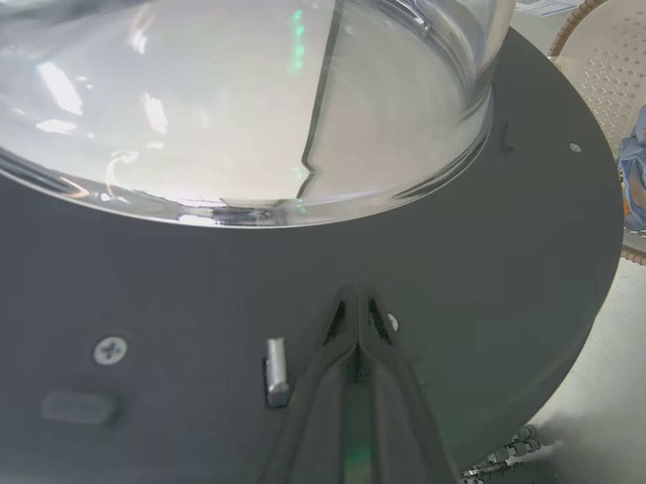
Which of point (630,275) and point (564,418) is the camera farther from? Format: JSON
Answer:
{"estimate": "point (564,418)"}
Check: point (493,277) nearer than 200 millimeters to camera? Format: JSON
Answer:
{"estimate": true}
Need depth of point (628,352) from the camera. (in millimeters) Format: JSON
Answer:
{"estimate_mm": 409}
Less than 1000 millimeters from the camera: is that where point (564,433) is? Format: JSON
Answer:
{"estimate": true}
point (571,419) vs point (593,57), which is further away
Format: JSON
Answer:
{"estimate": "point (571,419)"}
Please give distance of point (571,419) from point (493,277). (in millimeters) Format: JSON
Answer:
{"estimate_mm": 549}
